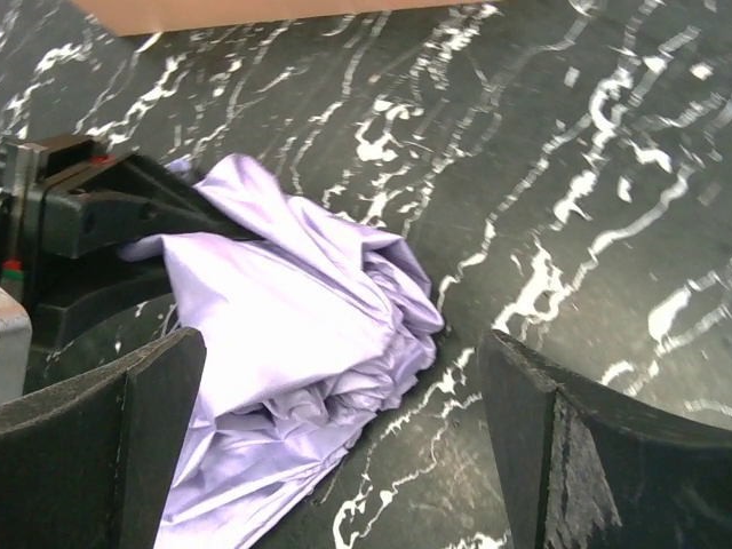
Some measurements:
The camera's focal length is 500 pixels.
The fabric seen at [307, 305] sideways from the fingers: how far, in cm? Left by 1.5 cm.
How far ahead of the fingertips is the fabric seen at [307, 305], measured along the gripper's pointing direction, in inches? 1.6 in.
